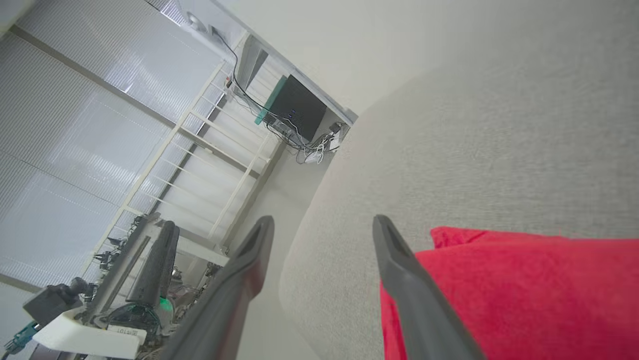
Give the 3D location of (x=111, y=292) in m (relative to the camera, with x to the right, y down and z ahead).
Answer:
(-0.223, 0.100, 0.257)

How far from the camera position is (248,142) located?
2744mm

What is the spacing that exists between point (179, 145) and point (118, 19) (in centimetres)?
120.9

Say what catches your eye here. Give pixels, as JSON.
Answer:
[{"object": "garment", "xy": [524, 290]}]

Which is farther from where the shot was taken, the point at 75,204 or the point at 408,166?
the point at 75,204

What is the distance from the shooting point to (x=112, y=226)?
7.670 feet

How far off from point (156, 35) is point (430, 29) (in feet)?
8.787

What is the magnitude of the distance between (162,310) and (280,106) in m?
2.164

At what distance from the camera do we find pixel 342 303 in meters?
0.306

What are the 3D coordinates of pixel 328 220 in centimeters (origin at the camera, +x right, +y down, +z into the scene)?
(1.7, 3.6, 43.5)

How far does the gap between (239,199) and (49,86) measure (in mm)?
1884

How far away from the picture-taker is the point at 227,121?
2.632m

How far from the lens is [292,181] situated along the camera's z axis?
2252 millimetres

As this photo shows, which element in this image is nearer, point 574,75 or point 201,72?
point 574,75

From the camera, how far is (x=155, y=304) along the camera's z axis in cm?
23.2

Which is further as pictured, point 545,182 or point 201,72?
point 201,72

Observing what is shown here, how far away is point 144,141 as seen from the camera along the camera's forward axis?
236.1 cm

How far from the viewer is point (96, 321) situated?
20.8cm
